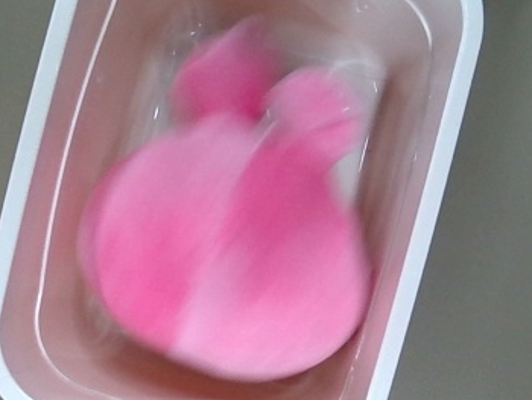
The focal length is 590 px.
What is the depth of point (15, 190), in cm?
32.0
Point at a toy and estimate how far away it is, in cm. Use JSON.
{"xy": [228, 265], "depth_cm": 34.5}
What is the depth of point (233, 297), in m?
0.348
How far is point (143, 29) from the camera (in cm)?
41.9
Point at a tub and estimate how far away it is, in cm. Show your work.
Location: (15, 379)
Endpoints: (23, 123), (433, 228)
Span in pixels = √((433 − 23)² + (228 − 123)²) = 423 px
Real span ≈ 23.3 cm
Depth = focal length × real span / span in pixels = 590 × 23.3 / 423 = 32.5 cm
